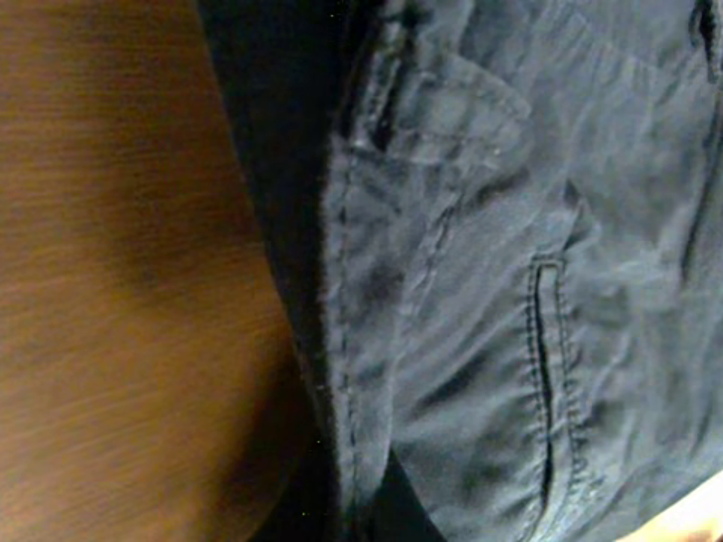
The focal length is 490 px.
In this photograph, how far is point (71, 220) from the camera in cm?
9.5

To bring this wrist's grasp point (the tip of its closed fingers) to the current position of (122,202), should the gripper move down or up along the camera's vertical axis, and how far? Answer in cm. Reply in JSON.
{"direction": "up", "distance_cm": 4.8}

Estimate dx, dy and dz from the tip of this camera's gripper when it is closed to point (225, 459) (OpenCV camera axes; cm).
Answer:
(-3.4, 1.6, 3.4)

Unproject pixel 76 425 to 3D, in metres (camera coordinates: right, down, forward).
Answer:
(-0.062, 0.034, 0.105)

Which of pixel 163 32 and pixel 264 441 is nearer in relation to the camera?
pixel 163 32

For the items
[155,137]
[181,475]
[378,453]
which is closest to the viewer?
[378,453]

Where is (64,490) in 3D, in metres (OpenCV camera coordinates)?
(-0.066, 0.049, 0.107)

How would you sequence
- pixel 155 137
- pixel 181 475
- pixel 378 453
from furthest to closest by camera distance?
pixel 181 475 > pixel 155 137 > pixel 378 453

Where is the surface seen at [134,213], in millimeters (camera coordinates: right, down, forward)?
(-47, -12, 101)

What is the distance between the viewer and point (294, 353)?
5.26 inches

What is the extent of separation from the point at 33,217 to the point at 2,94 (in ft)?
0.073

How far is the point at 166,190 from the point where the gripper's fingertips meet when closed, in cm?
6.5

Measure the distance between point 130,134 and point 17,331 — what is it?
0.147ft

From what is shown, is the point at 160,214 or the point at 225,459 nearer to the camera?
the point at 160,214

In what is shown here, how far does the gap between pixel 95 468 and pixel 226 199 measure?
0.069 metres

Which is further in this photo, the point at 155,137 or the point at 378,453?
the point at 155,137

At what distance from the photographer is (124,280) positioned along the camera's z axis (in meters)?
0.103

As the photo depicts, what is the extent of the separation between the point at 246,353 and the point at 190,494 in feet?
0.132

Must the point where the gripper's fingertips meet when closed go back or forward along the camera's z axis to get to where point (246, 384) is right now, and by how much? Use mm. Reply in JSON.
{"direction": "forward", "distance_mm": 32}

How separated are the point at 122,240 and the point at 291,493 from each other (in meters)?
0.065

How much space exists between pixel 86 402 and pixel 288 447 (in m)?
0.057

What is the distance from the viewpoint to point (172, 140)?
10.2 cm

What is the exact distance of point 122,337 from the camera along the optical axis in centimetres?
10.6

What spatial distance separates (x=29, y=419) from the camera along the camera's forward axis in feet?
0.325

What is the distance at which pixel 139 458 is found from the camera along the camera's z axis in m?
0.115

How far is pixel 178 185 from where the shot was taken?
0.345 feet

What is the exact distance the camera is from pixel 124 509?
0.116 meters
